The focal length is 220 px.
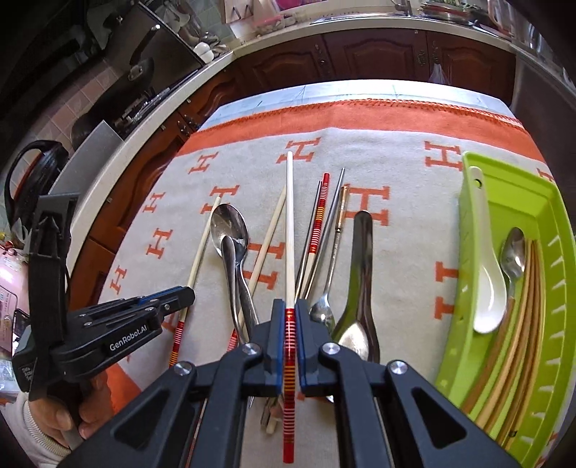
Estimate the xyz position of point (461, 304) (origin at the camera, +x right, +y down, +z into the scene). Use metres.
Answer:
(0.112, 0.037, 0.107)

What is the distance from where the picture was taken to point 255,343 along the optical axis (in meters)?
0.09

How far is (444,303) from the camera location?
12.8 cm

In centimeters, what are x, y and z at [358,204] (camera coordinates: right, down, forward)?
(6.3, -3.9, 19.1)

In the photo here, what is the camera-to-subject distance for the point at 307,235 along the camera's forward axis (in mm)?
193

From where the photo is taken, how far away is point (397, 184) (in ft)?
0.61

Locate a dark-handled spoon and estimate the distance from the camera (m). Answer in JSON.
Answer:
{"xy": [360, 273], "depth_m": 0.136}

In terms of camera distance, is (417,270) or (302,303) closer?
(302,303)

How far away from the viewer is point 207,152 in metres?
0.34

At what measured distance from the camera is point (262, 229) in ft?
0.71

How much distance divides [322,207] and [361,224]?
0.07m

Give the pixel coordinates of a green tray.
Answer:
(539, 202)

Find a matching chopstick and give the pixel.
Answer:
[290,223]

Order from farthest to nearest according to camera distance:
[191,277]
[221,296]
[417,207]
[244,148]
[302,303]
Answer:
1. [244,148]
2. [191,277]
3. [221,296]
4. [417,207]
5. [302,303]

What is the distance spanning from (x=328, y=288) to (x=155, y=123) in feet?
1.81

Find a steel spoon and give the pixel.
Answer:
(513, 252)

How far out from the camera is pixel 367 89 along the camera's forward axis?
0.968 ft

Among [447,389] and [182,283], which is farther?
[182,283]

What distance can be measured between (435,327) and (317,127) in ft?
0.89

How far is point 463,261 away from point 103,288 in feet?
1.63

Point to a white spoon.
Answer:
(485, 273)

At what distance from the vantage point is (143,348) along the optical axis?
0.656 feet
